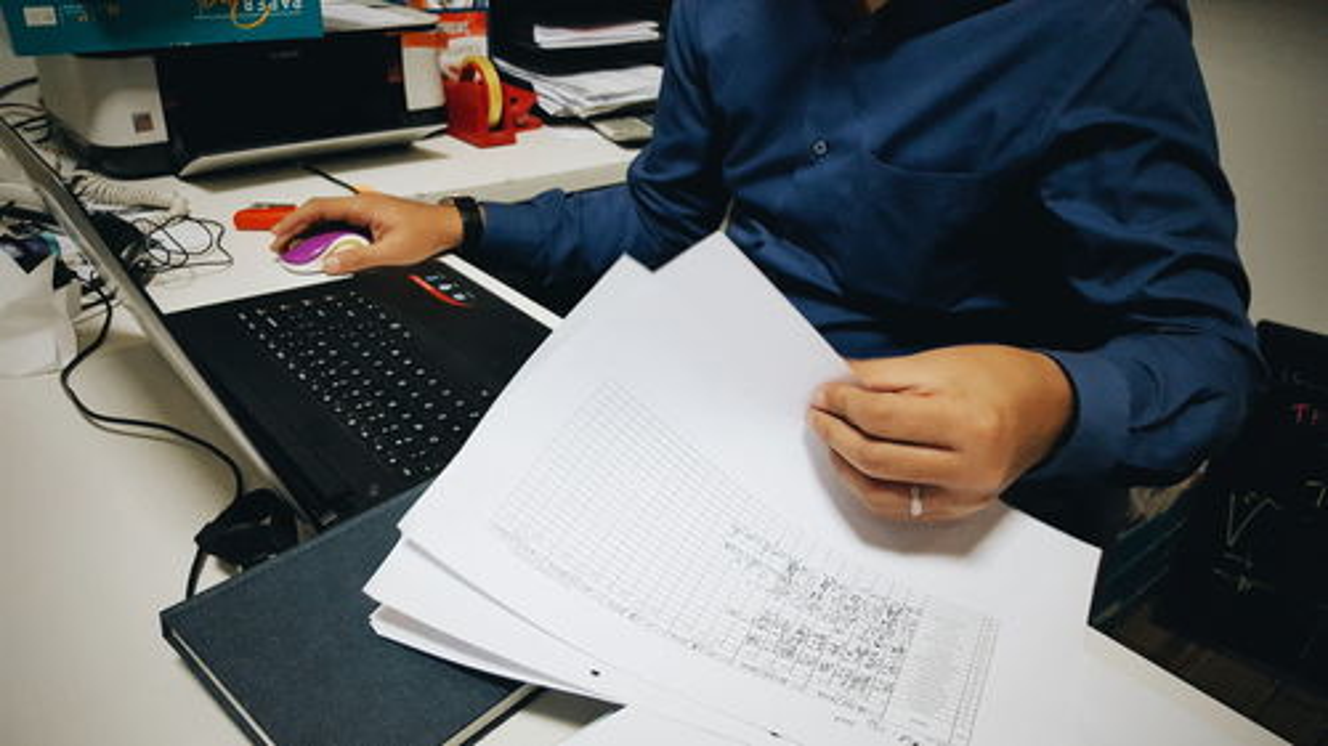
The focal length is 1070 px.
The laptop keyboard near [370, 378] and the red tape dispenser near [487, 107]: which one is nearer to the camera? Looks like the laptop keyboard.
Please give distance of the red tape dispenser near [487, 107] from the laptop keyboard near [370, 378]. About 72.3 cm apart.
ok so the shirt cuff near [1090, 420] and the pink computer mouse near [320, 248], which one is further away from the camera in this shot My answer is the pink computer mouse.
Could you estimate how far point [1100, 189] is from the camera? Around 86.1 cm.
Compute the depth of point [513, 118] in camera coordinates. Point [513, 118] sits about 153.2 cm away.
Does the camera see point [1262, 609] from a shorter distance than point [553, 396]? no
